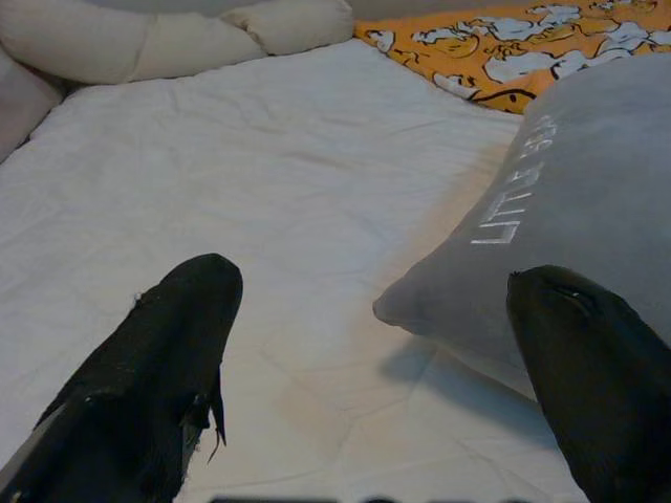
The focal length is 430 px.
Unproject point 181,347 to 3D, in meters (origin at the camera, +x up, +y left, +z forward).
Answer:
(-0.015, 0.025, 0.069)

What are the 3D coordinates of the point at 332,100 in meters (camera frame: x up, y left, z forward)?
(0.257, 0.010, 0.715)

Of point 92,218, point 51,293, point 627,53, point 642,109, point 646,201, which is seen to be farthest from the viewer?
point 627,53

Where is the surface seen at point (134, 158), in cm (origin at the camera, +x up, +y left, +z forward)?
(13.3, 28.9, 60.1)

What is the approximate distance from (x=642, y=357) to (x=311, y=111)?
2.195 ft

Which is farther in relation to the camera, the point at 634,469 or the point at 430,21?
the point at 430,21

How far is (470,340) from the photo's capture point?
8.69 inches

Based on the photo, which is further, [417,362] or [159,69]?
[159,69]

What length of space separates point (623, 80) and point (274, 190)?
34.8 cm

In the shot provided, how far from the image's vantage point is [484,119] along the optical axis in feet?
1.993

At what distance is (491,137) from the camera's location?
0.562 meters

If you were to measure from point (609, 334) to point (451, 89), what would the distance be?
70.1 centimetres

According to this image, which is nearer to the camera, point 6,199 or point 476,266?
point 476,266

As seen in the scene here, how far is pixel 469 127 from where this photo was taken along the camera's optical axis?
59.1 centimetres

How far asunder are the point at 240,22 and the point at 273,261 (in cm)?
76.5

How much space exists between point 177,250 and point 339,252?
161 millimetres

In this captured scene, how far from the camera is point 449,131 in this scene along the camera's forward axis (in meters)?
0.588

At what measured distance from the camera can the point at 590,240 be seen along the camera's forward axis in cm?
20.7

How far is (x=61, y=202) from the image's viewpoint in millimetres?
518

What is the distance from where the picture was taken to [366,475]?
244 mm

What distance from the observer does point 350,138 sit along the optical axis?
1.948ft

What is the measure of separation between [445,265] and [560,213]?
0.065 meters

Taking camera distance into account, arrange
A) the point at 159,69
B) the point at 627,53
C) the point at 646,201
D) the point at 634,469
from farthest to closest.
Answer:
the point at 159,69, the point at 627,53, the point at 646,201, the point at 634,469
